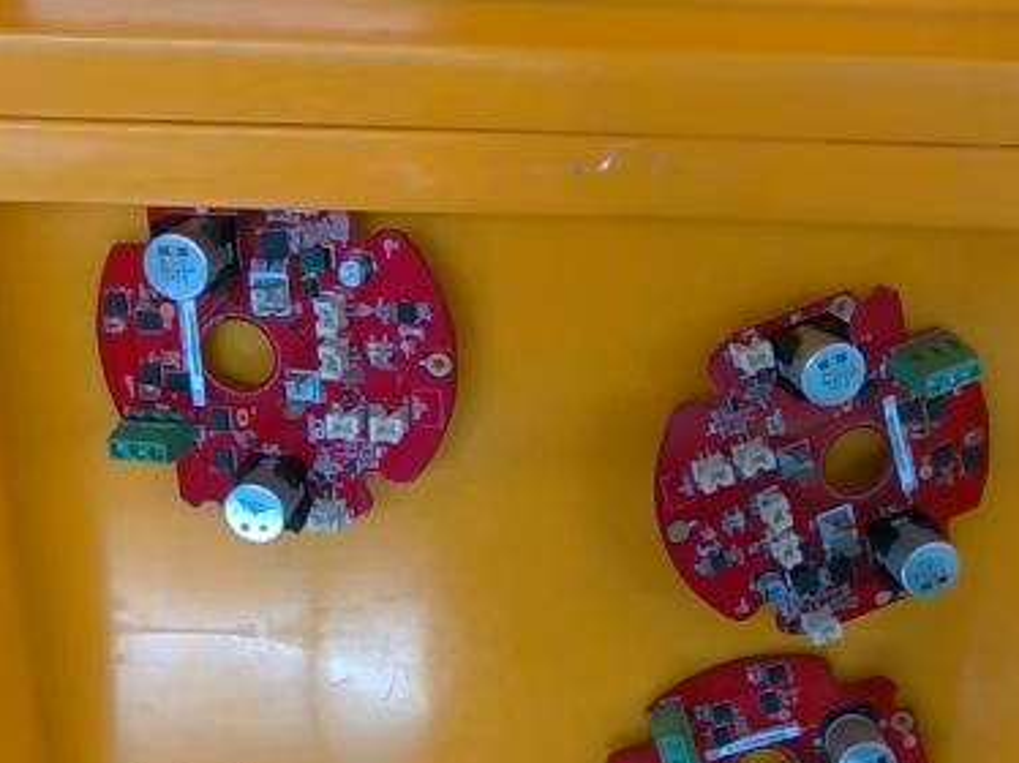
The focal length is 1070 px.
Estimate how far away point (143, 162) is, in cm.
19.1
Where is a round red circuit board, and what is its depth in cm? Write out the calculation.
Pixel: (745, 500)
Endpoints: (665, 540), (983, 396)
Size in pixels = √((983 − 665)² + (540 − 396)²) = 349 px
True size ≈ 9.0 cm
Distance from the camera = focal length × true size ÷ size in pixels = 1070 × 9.0 ÷ 349 = 27.6 cm
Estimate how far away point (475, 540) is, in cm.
28.8
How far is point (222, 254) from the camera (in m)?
0.246
